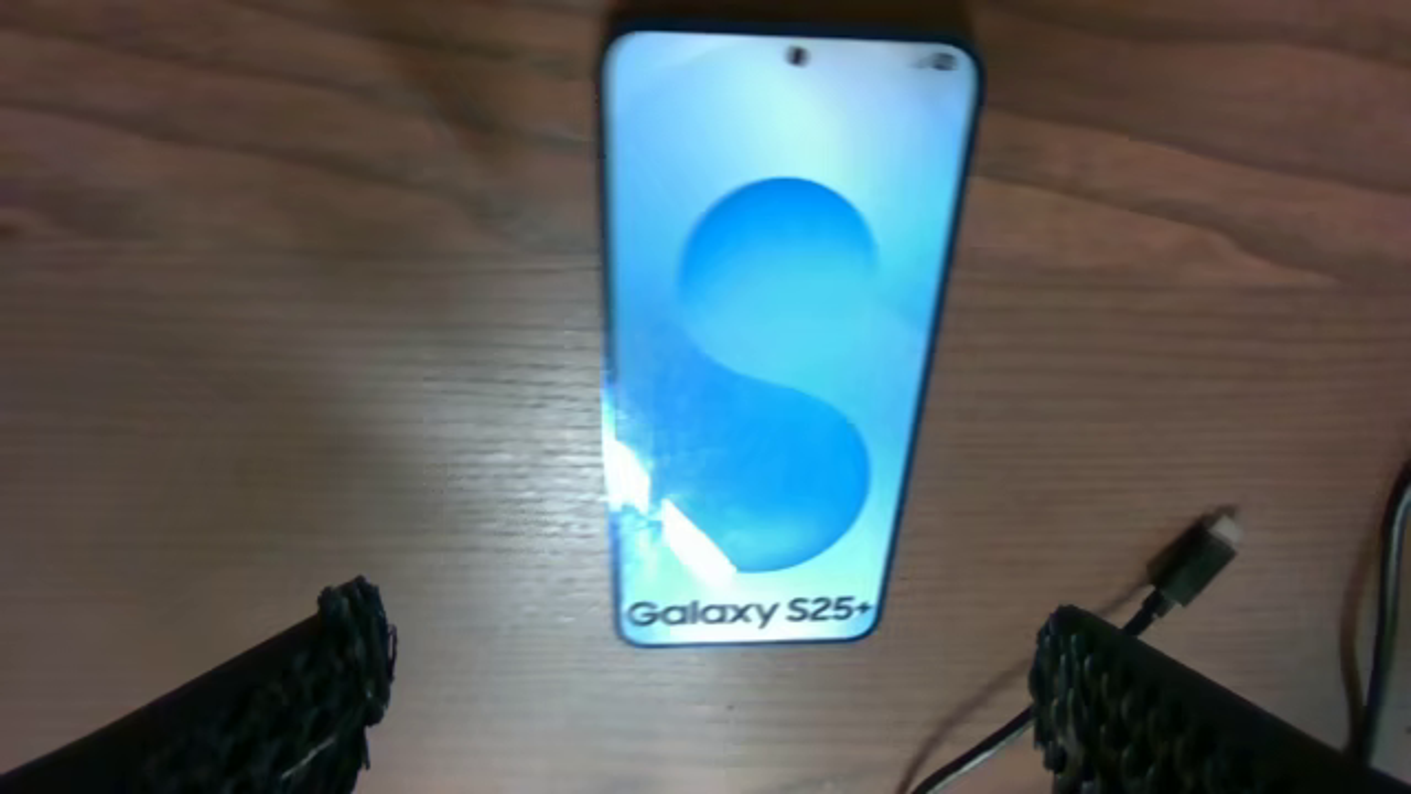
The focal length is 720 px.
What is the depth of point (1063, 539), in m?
0.208
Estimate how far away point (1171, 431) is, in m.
0.193
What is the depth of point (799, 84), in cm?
13.6
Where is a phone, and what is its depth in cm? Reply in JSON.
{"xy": [785, 131], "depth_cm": 14.0}
